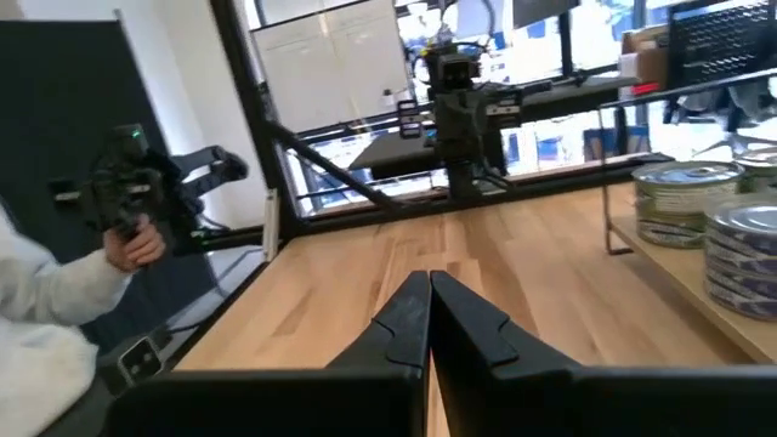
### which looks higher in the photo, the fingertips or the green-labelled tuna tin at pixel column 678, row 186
In the photo, the green-labelled tuna tin at pixel column 678, row 186 appears higher than the fingertips.

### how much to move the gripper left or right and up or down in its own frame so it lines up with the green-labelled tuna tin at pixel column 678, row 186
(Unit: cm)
Move 24.8cm right and 4.3cm down.

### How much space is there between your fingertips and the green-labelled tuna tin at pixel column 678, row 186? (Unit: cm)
That's about 35.9cm.

